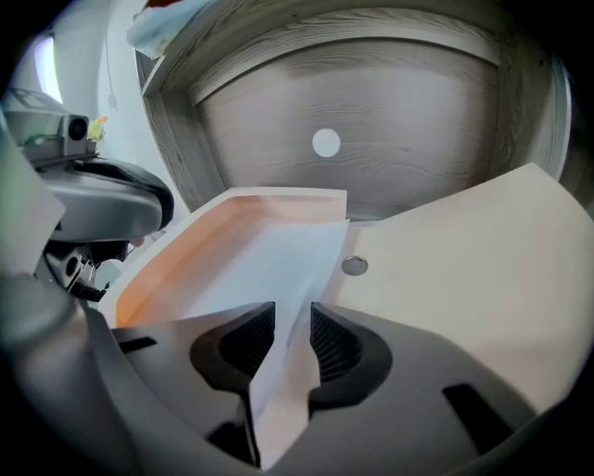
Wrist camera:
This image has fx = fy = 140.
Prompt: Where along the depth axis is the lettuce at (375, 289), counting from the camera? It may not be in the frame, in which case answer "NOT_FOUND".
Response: NOT_FOUND

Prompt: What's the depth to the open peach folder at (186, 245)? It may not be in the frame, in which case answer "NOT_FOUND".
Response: In camera coordinates, the open peach folder at (186, 245) has a depth of 17.2 centimetres.

